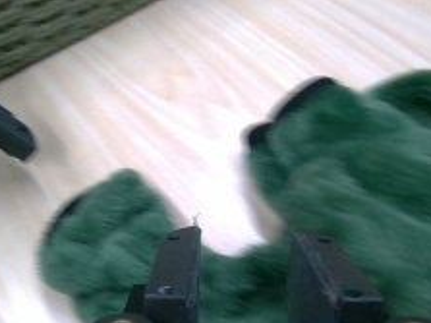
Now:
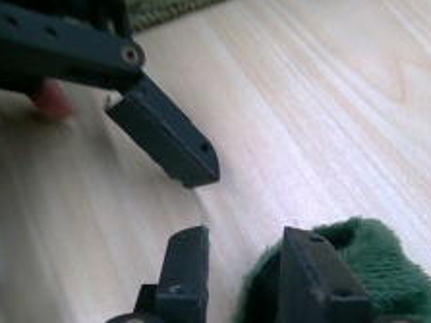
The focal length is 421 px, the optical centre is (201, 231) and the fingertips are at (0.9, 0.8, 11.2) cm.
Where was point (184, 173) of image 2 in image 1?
[12, 148]
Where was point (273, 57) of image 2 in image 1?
[87, 84]
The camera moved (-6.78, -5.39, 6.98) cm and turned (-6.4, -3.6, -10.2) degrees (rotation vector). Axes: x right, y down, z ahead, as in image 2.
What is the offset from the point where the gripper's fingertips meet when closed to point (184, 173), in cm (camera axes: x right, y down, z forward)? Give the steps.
Match in image 1: (12, 148)
Lens distortion: small
Corrected for the turn = (12, 148) rotated by (6.4, 3.6, 10.2) degrees = (59, 70)
Parallax in x = 59 - 184 = -125 px
Pixels from centre = 59 - 201 = -142 px
Depth = (focal length * move right - pixels from centre * move ahead) / parallax = (421 * (-6.78) - (-142) * 6.98) / (-125) = (-2854.38 - (-991.16)) / (-125) = -1863.22 / (-125) = 14.9 cm
Right of the camera = (x - centre x) * depth / focal length = (184 - 201) * 14.9 / 421 = -0.6 cm
Down from the camera = (y - centre y) * depth / focal length = (173 - 231) * 14.9 / 421 = -2.1 cm
From the fingertips = (right, down, depth) - fingertips = (-0.6, -2.1, 14.9) - (0.9, 0.8, 11.2) = (-1.5, -2.9, 3.7) cm
Between the fingers? no
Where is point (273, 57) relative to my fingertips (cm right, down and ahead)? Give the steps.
Match in image 1: (87, 84)
Lens distortion: small
Corrected for the turn = (87, 84) rotated by (6.4, 3.6, 10.2) degrees = (143, 15)
Parallax in x = 143 - 273 = -130 px
Pixels from centre = 143 - 201 = -58 px
Depth = (focal length * move right - pixels from centre * move ahead) / parallax = (421 * (-6.78) - (-58) * 6.98) / (-130) = (-2854.38 - (-404.84)) / (-130) = -2449.54 / (-130) = 18.8 cm
Right of the camera = (x - centre x) * depth / focal length = (273 - 201) * 18.8 / 421 = 3.2 cm
Down from the camera = (y - centre y) * depth / focal length = (57 - 231) * 18.8 / 421 = -7.8 cm
From the fingertips = (right, down, depth) - fingertips = (3.2, -7.8, 18.8) - (0.9, 0.8, 11.2) = (2.3, -8.6, 7.6) cm
Between the fingers? no
